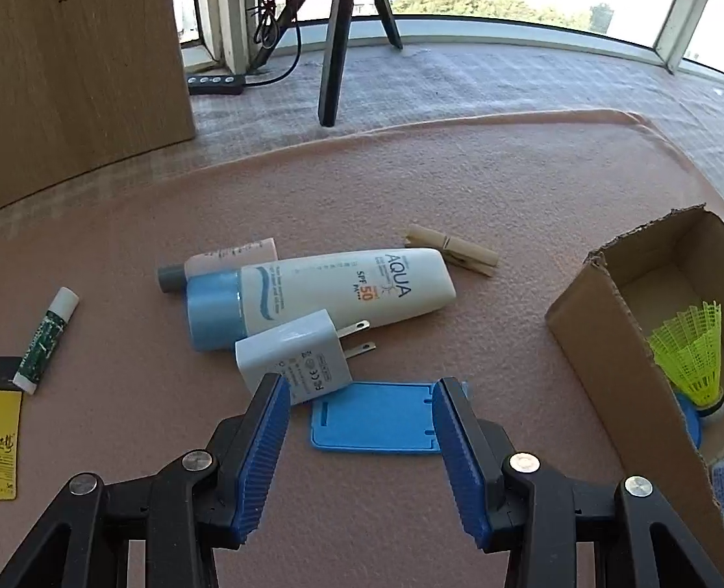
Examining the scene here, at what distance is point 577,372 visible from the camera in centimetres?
21.1

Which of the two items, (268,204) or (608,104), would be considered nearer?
(268,204)

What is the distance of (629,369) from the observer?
166 mm

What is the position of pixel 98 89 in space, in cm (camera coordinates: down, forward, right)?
(-15.8, 23.3, -20.7)

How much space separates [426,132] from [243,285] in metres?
0.22

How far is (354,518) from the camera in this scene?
168 mm

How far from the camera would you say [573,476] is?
0.595 ft

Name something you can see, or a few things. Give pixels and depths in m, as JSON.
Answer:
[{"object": "white plug-in charger", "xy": [298, 359], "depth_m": 0.174}, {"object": "blue phone stand", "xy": [376, 418], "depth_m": 0.191}]

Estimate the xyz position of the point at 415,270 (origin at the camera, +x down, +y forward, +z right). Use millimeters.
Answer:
(-12, 217, 29)

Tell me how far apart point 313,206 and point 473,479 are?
0.728 feet

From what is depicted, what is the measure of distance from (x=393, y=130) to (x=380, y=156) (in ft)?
0.12

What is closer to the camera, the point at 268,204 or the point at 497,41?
the point at 268,204

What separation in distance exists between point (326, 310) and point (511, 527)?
147mm

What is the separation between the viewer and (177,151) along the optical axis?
29.4 centimetres

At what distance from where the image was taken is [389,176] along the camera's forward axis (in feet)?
0.95

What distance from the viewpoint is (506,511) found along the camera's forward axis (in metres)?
0.07

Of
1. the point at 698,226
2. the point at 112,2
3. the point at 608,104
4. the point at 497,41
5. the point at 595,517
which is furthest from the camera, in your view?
the point at 497,41

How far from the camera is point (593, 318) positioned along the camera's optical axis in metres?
0.19
